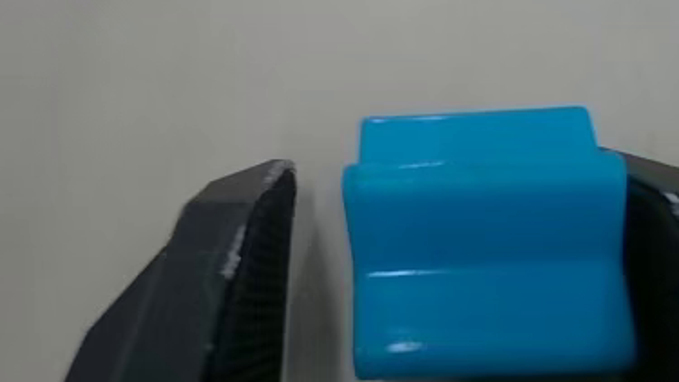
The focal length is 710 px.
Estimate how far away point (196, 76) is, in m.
0.129
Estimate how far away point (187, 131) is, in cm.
12.1
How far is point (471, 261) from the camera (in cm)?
8.3
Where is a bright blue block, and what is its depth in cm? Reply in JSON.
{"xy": [487, 241], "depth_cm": 8.2}
